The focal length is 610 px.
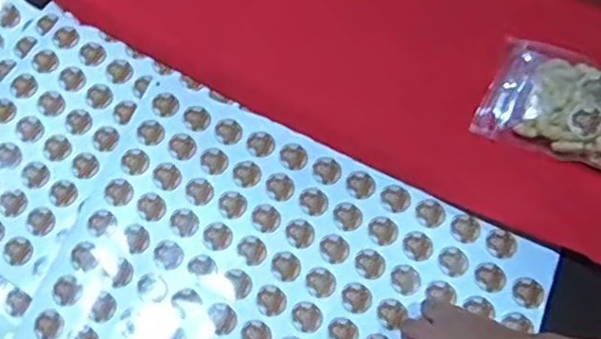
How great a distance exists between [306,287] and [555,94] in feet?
1.054

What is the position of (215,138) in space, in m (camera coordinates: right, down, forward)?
(-0.097, -0.034, 0.682)

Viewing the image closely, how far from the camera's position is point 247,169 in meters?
0.673

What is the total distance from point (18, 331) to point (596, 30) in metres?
0.725

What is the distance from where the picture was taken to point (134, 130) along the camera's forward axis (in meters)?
0.671

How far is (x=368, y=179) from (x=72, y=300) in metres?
0.341

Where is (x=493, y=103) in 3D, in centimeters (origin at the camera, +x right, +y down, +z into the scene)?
(19.9, -6.8, 70.5)

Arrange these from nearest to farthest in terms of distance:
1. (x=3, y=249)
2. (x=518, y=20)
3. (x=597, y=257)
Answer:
1. (x=3, y=249)
2. (x=597, y=257)
3. (x=518, y=20)

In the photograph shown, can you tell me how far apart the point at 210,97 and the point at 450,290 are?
33.2 cm

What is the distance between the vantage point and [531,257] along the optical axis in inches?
27.01

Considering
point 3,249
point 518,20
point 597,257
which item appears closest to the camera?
point 3,249

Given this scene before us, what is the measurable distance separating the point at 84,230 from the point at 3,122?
16.0 centimetres

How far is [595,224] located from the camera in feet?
2.260

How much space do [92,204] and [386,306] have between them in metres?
0.326

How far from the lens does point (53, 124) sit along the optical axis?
65.7 centimetres

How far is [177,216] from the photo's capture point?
64.1 centimetres

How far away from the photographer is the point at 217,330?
0.602 m

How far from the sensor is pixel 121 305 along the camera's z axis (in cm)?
59.2

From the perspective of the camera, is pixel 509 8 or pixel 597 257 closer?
pixel 597 257

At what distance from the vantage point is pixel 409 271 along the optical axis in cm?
66.1

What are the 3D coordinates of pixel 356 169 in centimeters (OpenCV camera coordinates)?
(5.7, 0.1, 69.0)

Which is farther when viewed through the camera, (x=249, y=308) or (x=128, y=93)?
(x=128, y=93)

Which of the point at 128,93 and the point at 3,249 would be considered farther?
the point at 128,93
